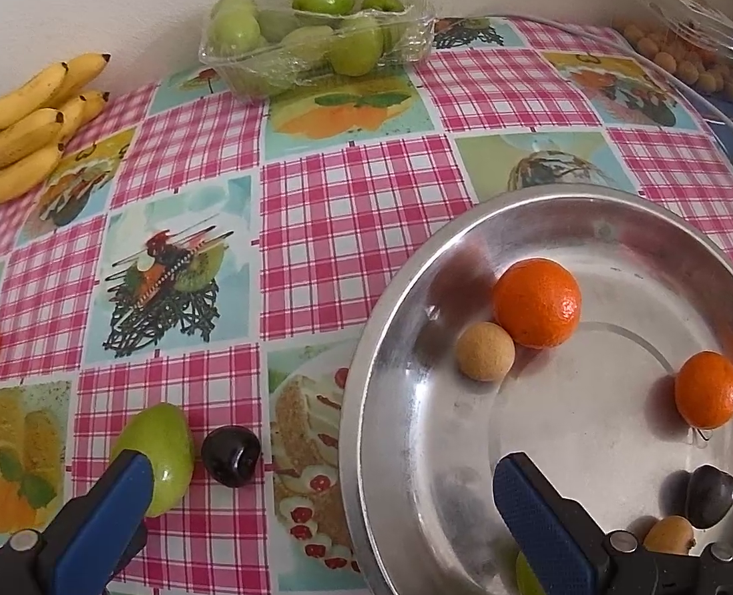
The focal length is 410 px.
- For this image, determine the depth of the surface at (234, 147). [inches]
= 10.5
- Verify: the surface at (487, 469) has smaller depth from the camera than the surface at (410, 169). (yes/no)
= Yes.
- For this image, determine the depth of the surface at (340, 568). [inches]
= 5.7
- Quick one: depth of the surface at (500, 557), in inches?
= 5.5
- Assess if the surface at (540, 524) is at a larger distance from the camera than the surface at (279, 489). (yes/no)
= No.
- how far away is the surface at (279, 489) from the surface at (487, 469)
[inches]
= 3.6
